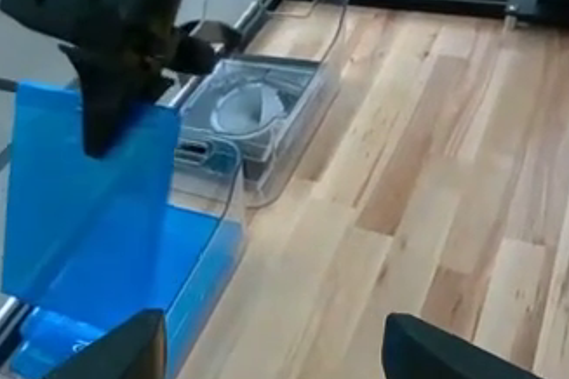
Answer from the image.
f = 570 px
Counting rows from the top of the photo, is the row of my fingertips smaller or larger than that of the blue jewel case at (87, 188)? The row number is larger for the fingertips.
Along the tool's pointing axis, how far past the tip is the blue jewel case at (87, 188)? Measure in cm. 32.2 cm forward.
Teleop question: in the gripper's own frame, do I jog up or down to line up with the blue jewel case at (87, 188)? Move down.
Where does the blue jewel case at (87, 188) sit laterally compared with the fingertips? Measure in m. 0.123 m to the left, approximately.
